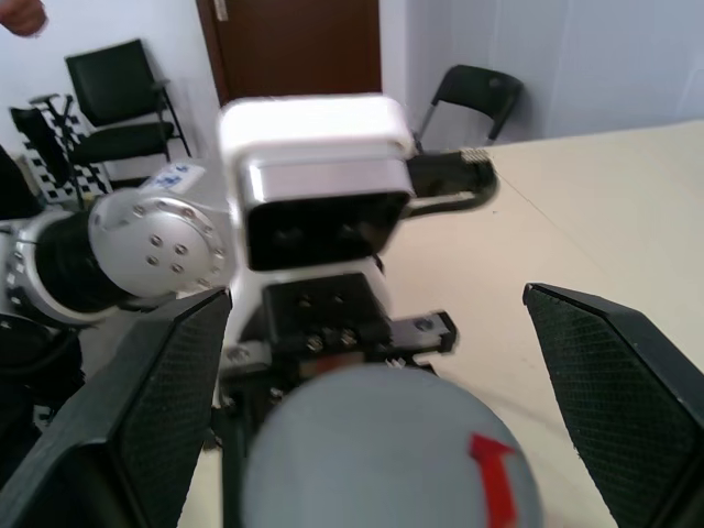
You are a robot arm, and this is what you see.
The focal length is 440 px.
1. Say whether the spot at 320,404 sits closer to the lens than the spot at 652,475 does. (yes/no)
no
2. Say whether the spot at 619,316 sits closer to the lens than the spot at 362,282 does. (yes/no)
yes
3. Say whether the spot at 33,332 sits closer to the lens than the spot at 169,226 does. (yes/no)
no
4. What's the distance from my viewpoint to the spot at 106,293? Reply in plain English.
The depth is 0.216 m.
